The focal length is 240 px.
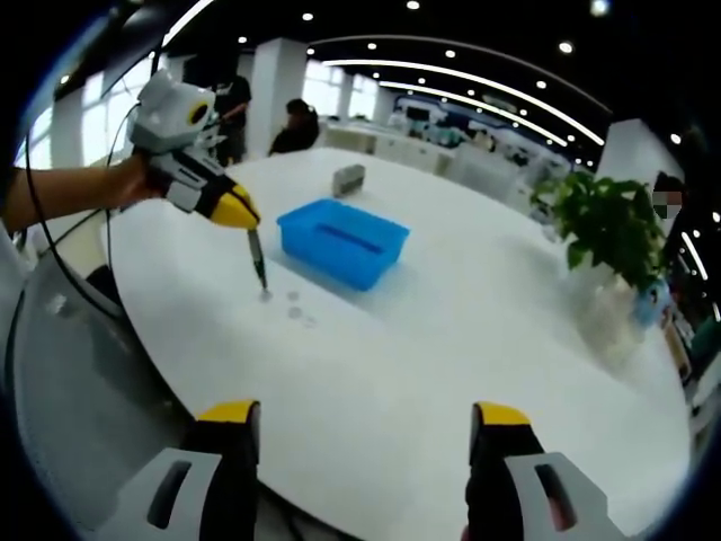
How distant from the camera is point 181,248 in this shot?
32.4 centimetres

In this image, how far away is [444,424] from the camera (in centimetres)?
19.1

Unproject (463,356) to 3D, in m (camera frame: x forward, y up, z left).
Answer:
(0.256, -0.083, -0.118)

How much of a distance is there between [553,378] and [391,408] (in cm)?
24.7

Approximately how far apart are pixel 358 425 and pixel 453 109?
5748 millimetres

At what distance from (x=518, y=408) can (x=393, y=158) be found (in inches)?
107.00

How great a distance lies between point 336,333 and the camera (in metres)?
0.258

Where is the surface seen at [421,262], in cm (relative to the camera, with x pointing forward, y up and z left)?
(39.5, 4.1, -9.9)

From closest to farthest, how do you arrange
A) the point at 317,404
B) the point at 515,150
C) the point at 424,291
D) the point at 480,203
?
the point at 317,404 → the point at 424,291 → the point at 480,203 → the point at 515,150

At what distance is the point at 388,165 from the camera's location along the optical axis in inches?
38.14

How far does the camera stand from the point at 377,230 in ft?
1.253

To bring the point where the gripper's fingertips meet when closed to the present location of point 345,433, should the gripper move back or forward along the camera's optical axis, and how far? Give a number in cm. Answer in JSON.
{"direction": "forward", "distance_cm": 5.0}

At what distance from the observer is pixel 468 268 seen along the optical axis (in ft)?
1.332

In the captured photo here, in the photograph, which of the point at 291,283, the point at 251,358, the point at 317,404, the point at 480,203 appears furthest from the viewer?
the point at 480,203

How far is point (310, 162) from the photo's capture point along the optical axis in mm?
827

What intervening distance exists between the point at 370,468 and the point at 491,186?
1602 millimetres

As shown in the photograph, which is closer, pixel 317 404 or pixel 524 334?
pixel 317 404

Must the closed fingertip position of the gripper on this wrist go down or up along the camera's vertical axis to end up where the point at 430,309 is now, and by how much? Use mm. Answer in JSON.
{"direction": "up", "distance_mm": 31}

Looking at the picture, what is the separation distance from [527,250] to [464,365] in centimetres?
49.1

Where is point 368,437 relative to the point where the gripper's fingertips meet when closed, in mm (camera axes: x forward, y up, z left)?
(50, -68, -1)

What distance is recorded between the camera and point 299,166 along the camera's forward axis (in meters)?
0.764

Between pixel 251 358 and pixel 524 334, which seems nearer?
pixel 251 358

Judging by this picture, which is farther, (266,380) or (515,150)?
(515,150)

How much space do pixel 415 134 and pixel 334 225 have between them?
5044 mm

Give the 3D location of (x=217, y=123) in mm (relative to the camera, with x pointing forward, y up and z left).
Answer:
(1455, 1454, 1297)

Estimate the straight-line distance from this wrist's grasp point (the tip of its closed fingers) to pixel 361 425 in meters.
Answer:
0.083

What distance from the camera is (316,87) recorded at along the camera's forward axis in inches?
129.58
